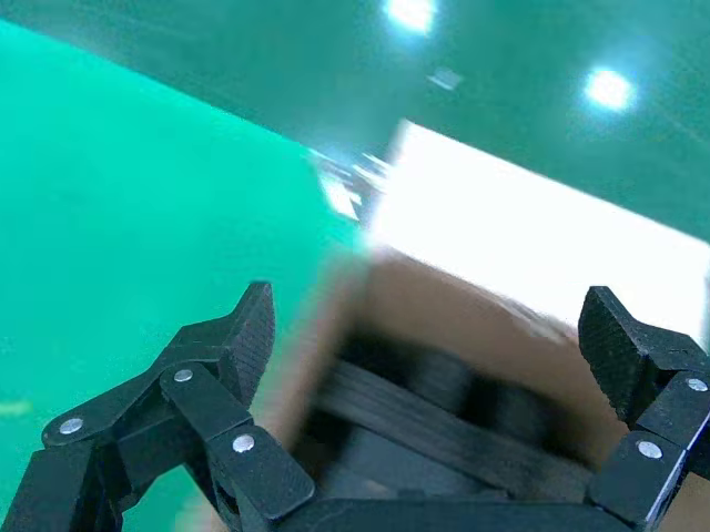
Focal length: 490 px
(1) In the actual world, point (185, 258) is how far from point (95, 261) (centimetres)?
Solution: It comes to 9.0 centimeters.
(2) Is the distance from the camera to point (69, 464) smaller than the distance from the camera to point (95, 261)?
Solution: yes
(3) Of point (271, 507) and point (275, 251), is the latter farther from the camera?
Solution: yes
